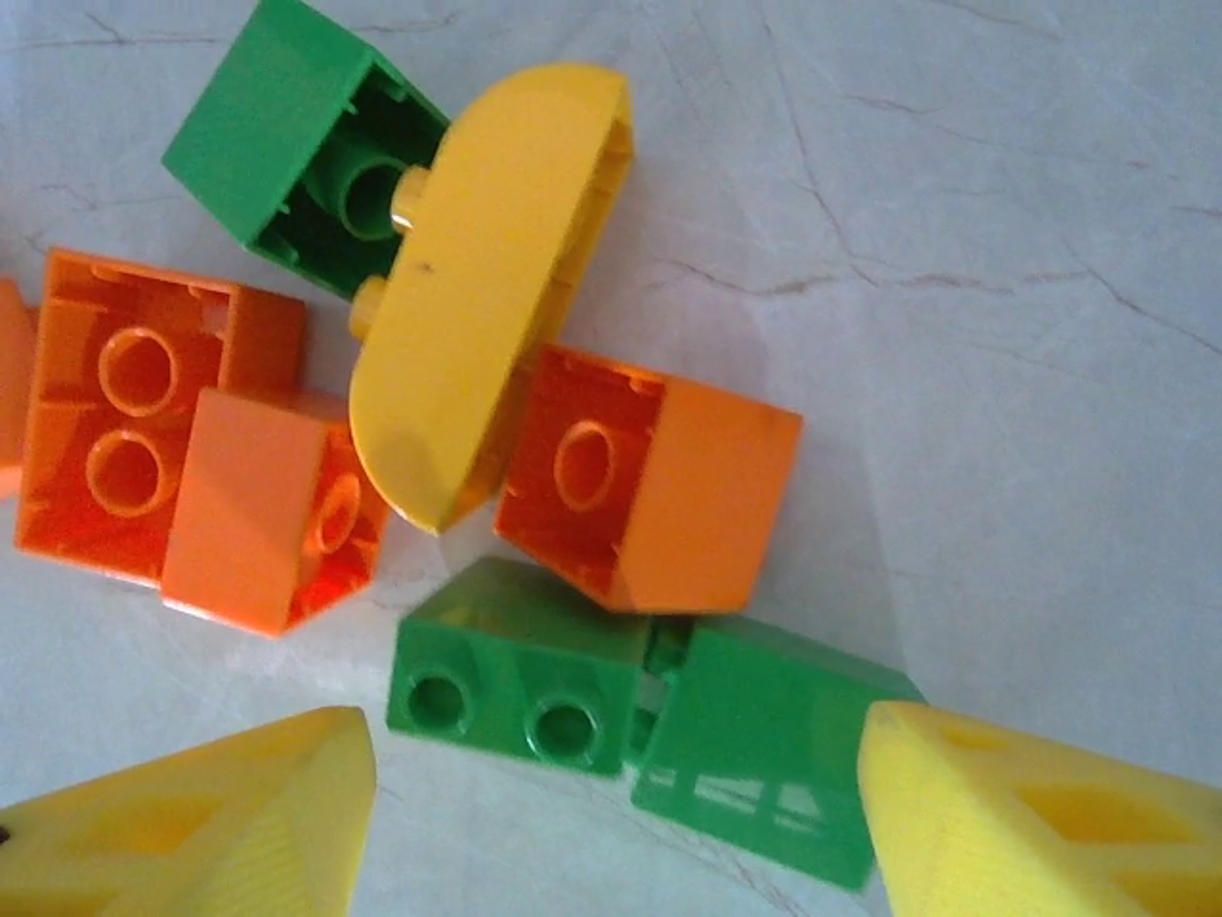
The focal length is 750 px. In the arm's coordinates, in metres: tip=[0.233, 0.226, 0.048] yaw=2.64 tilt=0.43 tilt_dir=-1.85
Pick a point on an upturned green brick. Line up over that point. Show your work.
Upturned green brick: at (296, 125)
Spot straight below the gripper: (617, 727)
Gap right in the picture: about -0.043 m
Gap up in the picture: about 0.080 m
Picture right, in the arm's axes = (cos(yaw), sin(yaw)) = (cos(2.64), sin(2.64)) = (-0.877, 0.481)
Picture up, in the arm's axes = (-sin(yaw), cos(yaw)) = (-0.481, -0.877)
Move = gap right * picture right + gap up * picture up = -0.043 * (-0.877, 0.481) + 0.080 * (-0.481, -0.877) = (-0.001, -0.091) m
New position = tip + move = (0.233, 0.226) + (-0.001, -0.091) = (0.232, 0.135) m
Distance to move = sqrt((-0.001)^2 + (-0.091)^2) = 0.091 m
Lined up to begin with (within 0.02 m)? 0.091 >= 0.02, so no
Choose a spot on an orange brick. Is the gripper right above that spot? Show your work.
Orange brick: at (659, 482)
Spot straight below the gripper: (617, 727)
Gap right in the picture: about 0.005 m
Gap up in the picture: about 0.032 m
Picture right, in the arm's axes = (cos(yaw), sin(yaw)) = (cos(2.64), sin(2.64)) = (-0.877, 0.481)
Picture up, in the arm's axes = (-sin(yaw), cos(yaw)) = (-0.481, -0.877)
Move = gap right * picture right + gap up * picture up = 0.005 * (-0.877, 0.481) + 0.032 * (-0.481, -0.877) = (-0.020, -0.026) m
New position = tip + move = (0.233, 0.226) + (-0.020, -0.026) = (0.213, 0.200) m
Distance to move = sqrt((-0.020)^2 + (-0.026)^2) = 0.033 m
Lined up (within 0.02 m)? 0.033 >= 0.02, so no
